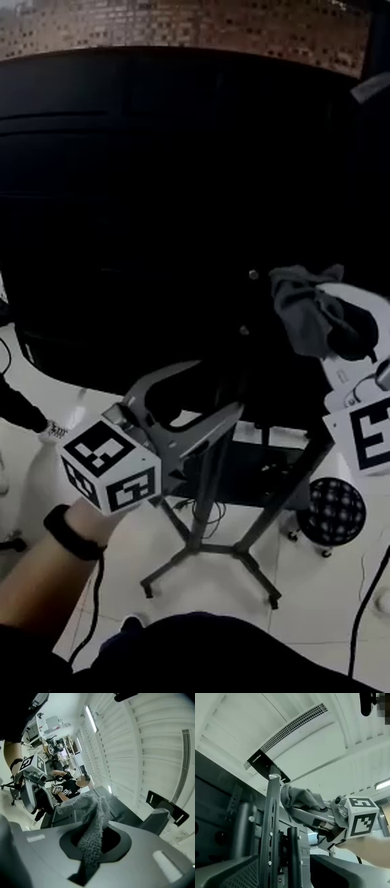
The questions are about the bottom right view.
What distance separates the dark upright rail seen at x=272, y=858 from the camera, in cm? Roughly 24.1 cm from the viewpoint.
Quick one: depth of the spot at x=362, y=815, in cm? I'd say 16.0 cm.
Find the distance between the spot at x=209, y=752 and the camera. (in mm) Roughly 1394 mm.
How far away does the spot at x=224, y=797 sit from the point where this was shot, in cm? About 29.0 cm.
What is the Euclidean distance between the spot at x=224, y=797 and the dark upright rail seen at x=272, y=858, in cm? It's about 26.4 cm.
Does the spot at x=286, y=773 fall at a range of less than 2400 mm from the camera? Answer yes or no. yes
